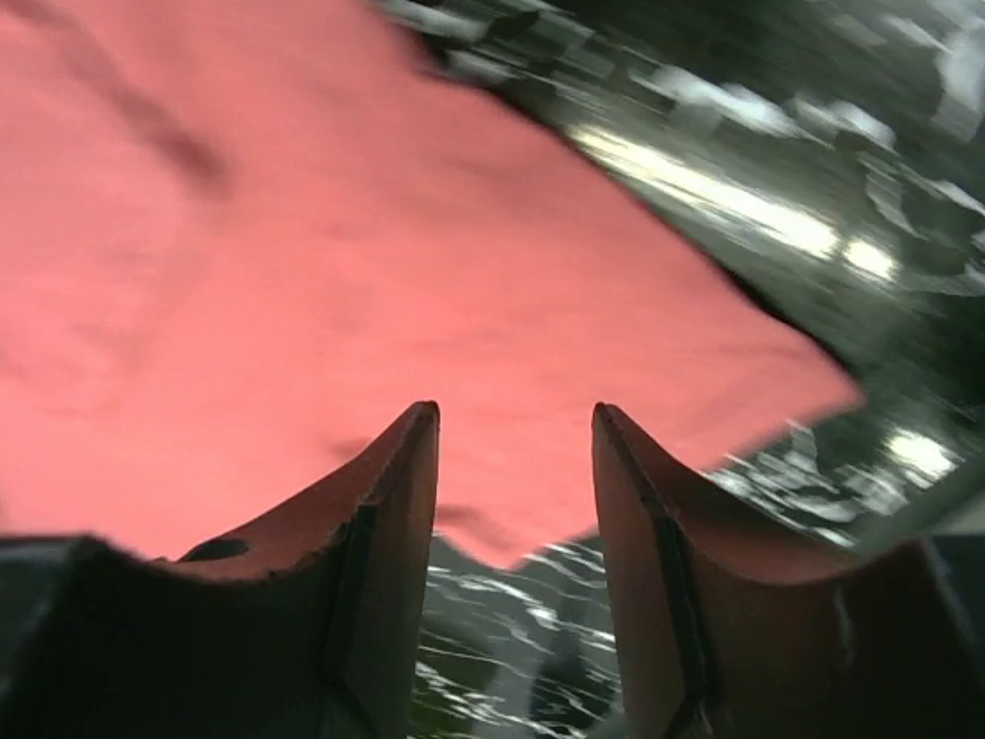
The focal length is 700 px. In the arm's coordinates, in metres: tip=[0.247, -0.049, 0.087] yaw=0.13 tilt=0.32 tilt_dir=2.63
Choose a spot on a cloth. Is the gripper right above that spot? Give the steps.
Cloth: pixel (240, 238)
Spot straight below the gripper: (577, 249)
Offset right in the picture: about -0.112 m
Offset up in the picture: about -0.011 m
Picture right, in the arm's axes = (cos(yaw), sin(yaw)) = (cos(0.13), sin(0.13)) = (0.992, 0.130)
Picture up, in the arm's axes = (-sin(yaw), cos(yaw)) = (-0.130, 0.992)
Move = offset right * picture right + offset up * picture up = -0.112 * (0.992, 0.130) + (-0.011) * (-0.130, 0.992) = (-0.110, -0.025) m
Goal = tip + move = (0.247, -0.049) + (-0.110, -0.025) = (0.137, -0.074) m
Length of the move = sqrt((-0.110)^2 + (-0.025)^2) = 0.113 m
Lined up (within 0.02 m)? 0.113 >= 0.02, so no
